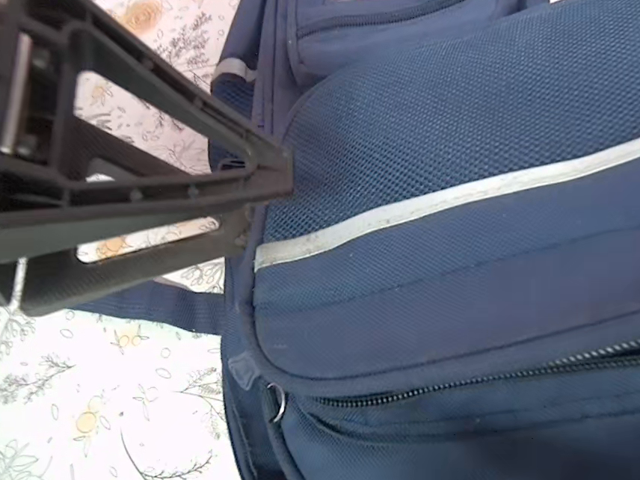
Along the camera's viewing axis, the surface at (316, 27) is 28 centimeters out.
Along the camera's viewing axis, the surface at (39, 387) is 34 centimeters out.
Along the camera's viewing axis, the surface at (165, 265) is 19 centimeters out.
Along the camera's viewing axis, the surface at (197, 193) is 15 centimeters out.
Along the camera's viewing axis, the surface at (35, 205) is 13 centimeters out.
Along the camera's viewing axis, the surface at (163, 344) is 32 centimeters out.
